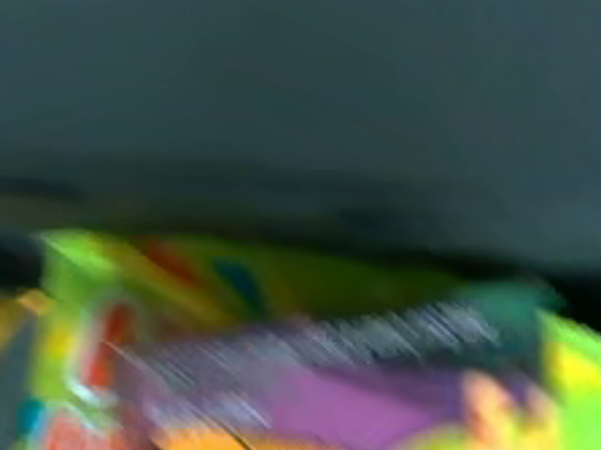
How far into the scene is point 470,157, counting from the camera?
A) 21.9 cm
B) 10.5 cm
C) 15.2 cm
C)
